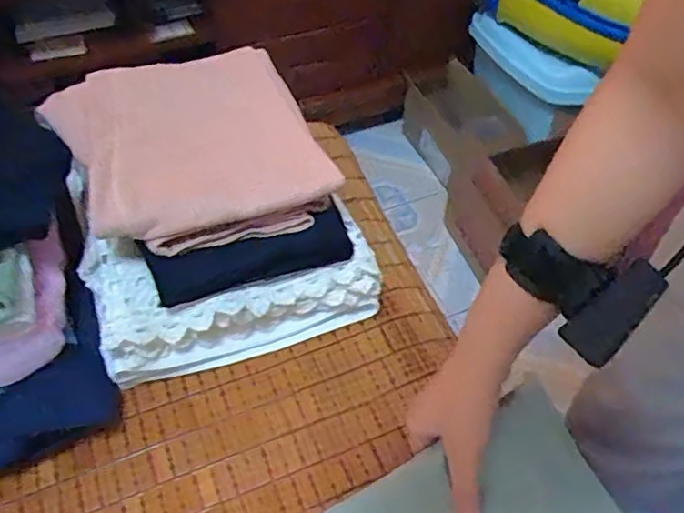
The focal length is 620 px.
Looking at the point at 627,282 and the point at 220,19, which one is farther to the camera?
the point at 220,19

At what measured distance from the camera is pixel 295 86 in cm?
138.4

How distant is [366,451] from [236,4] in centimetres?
96.9

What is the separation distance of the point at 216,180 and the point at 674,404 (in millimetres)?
420

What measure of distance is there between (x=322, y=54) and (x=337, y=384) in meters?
0.971

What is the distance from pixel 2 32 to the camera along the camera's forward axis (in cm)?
110.4

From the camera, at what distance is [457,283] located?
130.0cm

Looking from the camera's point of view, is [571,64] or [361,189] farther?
[571,64]

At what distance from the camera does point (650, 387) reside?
51.7 cm

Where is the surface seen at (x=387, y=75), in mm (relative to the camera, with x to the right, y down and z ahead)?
(107, -431, 1484)

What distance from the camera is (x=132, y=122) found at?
55.2 centimetres

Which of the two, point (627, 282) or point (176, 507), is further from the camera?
point (176, 507)

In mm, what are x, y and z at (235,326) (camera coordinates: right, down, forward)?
(-93, 61, 538)

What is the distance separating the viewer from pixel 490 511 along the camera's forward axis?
0.438 metres

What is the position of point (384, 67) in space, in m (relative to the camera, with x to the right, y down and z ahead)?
(0.100, -0.445, 1.465)

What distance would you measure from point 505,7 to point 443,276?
1.818 feet

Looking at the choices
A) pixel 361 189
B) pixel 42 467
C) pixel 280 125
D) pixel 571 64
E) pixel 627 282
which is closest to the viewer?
pixel 627 282

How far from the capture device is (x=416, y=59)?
58.61 inches

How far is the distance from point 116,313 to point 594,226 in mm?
359

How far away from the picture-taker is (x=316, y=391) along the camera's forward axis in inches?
21.30

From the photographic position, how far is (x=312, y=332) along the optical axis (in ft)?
1.874

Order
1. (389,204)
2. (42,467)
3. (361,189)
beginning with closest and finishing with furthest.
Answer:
(42,467)
(361,189)
(389,204)

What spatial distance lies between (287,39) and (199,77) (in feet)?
2.452
